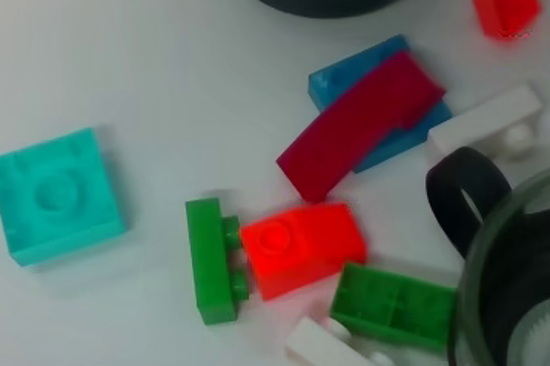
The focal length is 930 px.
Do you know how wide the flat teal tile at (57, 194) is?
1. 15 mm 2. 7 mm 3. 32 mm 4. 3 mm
3
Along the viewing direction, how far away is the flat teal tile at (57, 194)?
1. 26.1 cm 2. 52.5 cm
1
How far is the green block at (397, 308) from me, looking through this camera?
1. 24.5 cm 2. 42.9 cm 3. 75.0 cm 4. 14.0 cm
1
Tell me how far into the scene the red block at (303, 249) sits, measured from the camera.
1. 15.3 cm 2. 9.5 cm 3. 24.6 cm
3
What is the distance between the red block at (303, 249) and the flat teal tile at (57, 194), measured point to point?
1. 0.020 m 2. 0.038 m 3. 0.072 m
3
